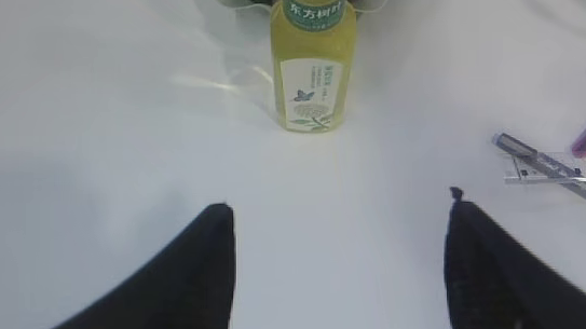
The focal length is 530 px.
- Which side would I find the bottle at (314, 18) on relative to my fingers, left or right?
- Going by the photo, left.
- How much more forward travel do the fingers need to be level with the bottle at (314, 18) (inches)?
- 9.1 inches forward.
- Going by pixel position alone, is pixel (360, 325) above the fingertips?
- No.
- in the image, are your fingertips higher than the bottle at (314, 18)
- No.
